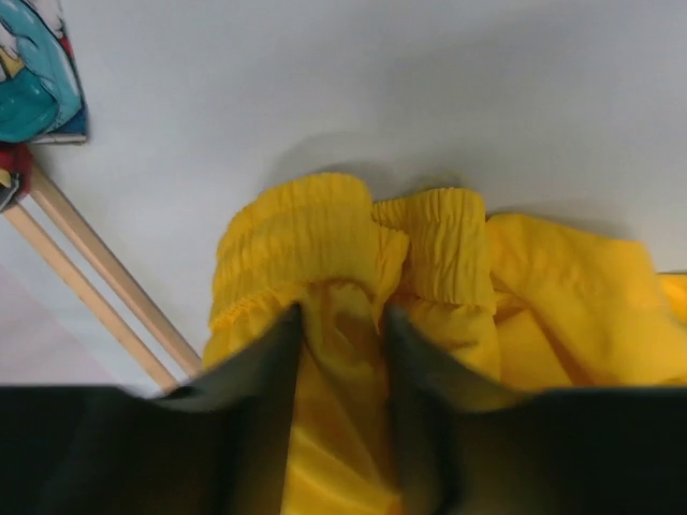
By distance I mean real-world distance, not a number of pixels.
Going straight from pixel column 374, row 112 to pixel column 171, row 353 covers thirty-three centimetres.
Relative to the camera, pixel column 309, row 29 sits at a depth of seventeen centimetres.
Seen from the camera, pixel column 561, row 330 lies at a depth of seventeen centimetres.
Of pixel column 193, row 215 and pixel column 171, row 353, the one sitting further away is pixel column 171, row 353.
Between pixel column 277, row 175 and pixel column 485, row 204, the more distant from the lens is pixel column 277, row 175.
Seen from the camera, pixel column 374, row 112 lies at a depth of eighteen centimetres.
